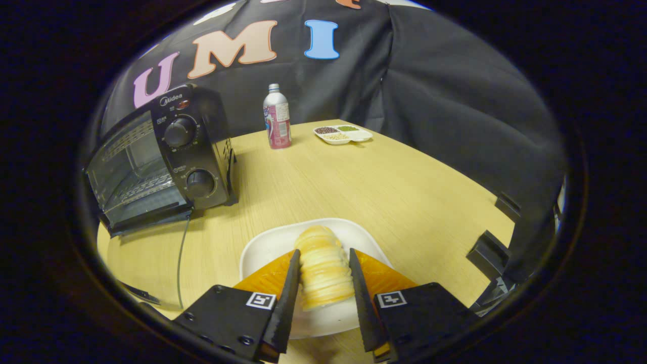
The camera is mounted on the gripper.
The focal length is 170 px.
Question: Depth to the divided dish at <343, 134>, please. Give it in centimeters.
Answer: 44.3 cm

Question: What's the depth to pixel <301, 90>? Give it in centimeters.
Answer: 55.4 cm

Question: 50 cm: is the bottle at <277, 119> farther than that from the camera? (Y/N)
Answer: N

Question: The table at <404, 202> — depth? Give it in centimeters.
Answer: 22.9 cm

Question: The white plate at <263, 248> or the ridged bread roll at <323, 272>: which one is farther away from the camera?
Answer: the white plate

